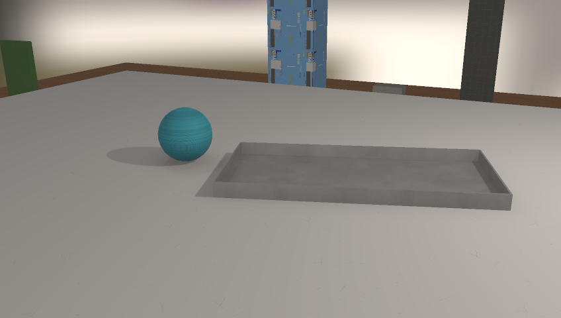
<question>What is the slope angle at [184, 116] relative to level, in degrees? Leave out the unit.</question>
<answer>34</answer>
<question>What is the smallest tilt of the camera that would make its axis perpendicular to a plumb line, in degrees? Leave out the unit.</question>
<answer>19</answer>
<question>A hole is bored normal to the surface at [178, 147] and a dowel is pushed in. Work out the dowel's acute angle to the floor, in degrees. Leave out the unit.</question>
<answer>12</answer>
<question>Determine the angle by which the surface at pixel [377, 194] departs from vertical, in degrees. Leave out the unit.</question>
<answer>0</answer>
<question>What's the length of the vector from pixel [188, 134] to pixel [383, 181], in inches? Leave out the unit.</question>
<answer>9.7</answer>
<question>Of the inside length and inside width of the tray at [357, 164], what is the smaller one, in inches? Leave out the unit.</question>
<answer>5.8</answer>
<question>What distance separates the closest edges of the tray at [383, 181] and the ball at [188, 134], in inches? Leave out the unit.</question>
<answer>1.3</answer>
